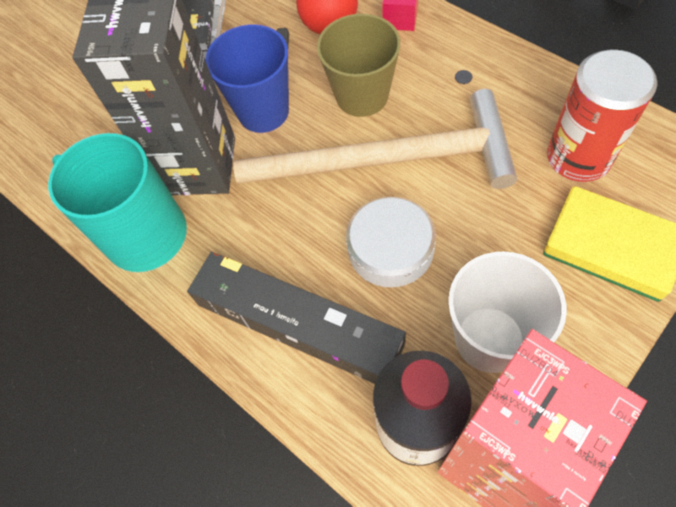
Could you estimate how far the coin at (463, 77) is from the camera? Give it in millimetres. about 678mm
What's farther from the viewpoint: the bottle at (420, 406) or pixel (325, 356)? pixel (325, 356)
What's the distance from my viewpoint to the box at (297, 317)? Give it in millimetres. about 529mm
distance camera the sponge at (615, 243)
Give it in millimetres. about 549mm
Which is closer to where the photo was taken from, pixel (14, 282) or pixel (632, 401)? pixel (632, 401)
